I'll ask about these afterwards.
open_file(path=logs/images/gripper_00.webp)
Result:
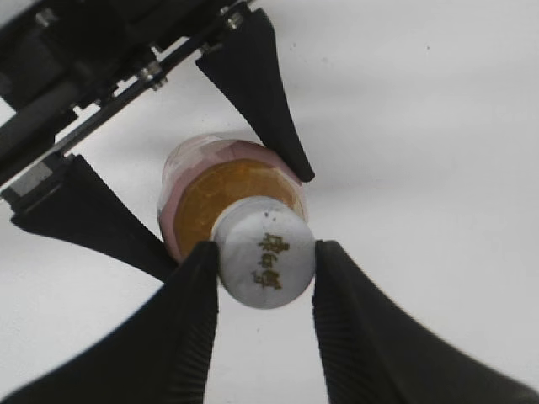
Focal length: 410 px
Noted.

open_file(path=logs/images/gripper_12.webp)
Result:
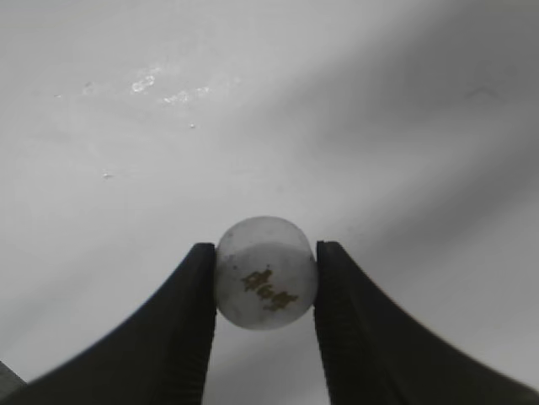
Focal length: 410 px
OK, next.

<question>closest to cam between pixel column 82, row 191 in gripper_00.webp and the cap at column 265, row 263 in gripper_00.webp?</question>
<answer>The cap at column 265, row 263 in gripper_00.webp</answer>
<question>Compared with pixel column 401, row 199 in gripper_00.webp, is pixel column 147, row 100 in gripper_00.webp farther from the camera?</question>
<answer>No</answer>
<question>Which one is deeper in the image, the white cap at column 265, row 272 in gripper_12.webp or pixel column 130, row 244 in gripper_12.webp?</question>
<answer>Pixel column 130, row 244 in gripper_12.webp</answer>
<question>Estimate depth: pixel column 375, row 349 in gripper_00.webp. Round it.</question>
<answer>~7 cm</answer>
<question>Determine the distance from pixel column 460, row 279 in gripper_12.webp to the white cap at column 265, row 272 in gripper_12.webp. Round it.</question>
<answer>~14 cm</answer>
